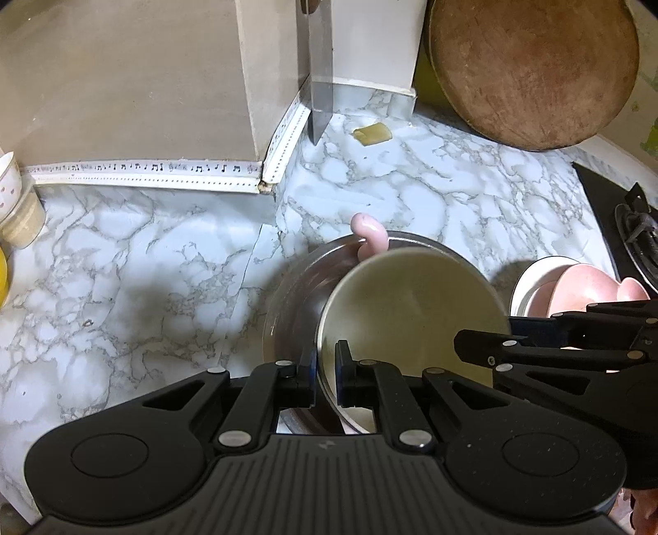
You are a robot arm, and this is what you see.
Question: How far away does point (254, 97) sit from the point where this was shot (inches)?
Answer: Estimated at 8.5 in.

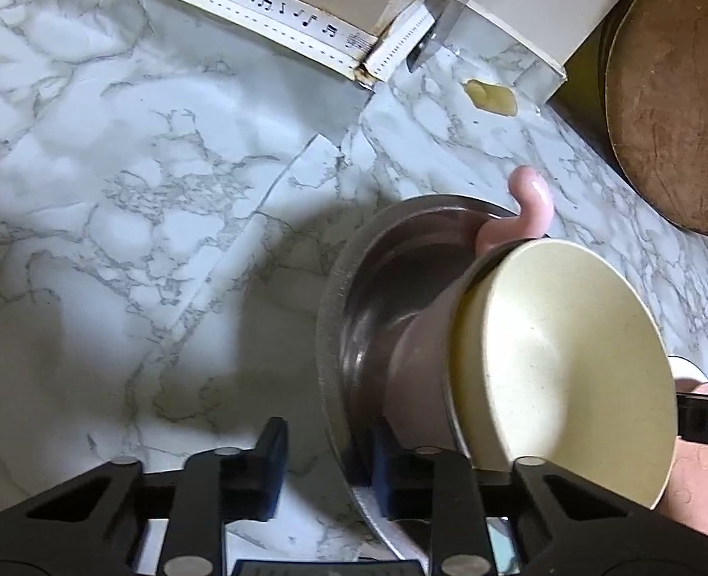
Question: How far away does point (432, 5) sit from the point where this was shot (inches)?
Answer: Estimated at 13.3 in.

